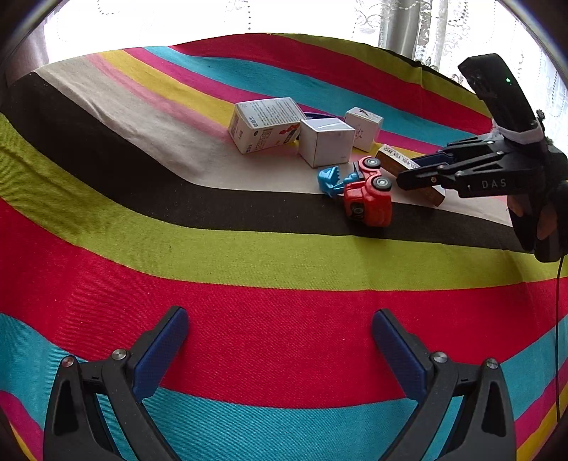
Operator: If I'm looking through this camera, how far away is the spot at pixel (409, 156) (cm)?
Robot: Roughly 23.1 centimeters.
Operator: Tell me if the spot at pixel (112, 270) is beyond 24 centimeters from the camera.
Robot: nope
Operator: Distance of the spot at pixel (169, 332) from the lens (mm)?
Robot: Roughly 85 millimeters from the viewpoint.
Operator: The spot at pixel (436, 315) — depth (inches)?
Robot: I'd say 4.2 inches.
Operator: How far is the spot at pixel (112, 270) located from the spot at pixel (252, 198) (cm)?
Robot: Estimated: 11.6 centimeters.
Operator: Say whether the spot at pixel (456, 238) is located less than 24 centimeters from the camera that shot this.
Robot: yep
